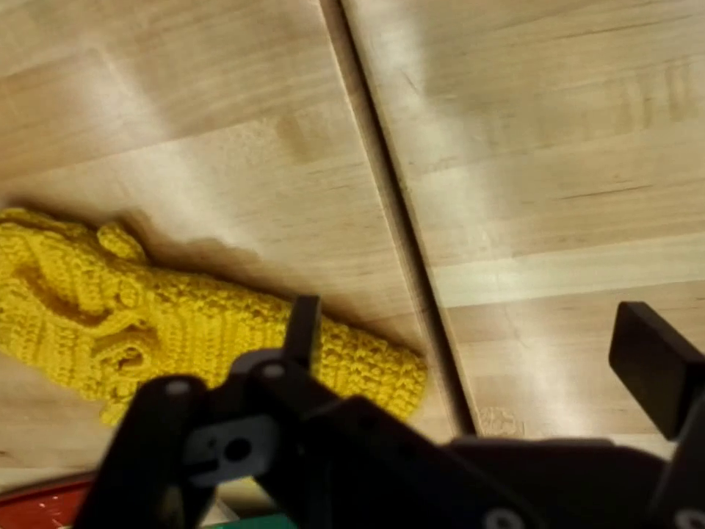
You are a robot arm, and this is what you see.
Query: how far away is the point at (574, 487) from the camera in this shot
Give it in inches. Answer in JSON.
Result: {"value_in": 3.3}
Query: How far away from the viewer does the point at (659, 206) sit? Give it in inches. Answer in JSON.
Result: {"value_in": 9.2}
Query: depth of the point at (571, 322)
Give it in inches. Answer in JSON.
Result: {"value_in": 11.0}
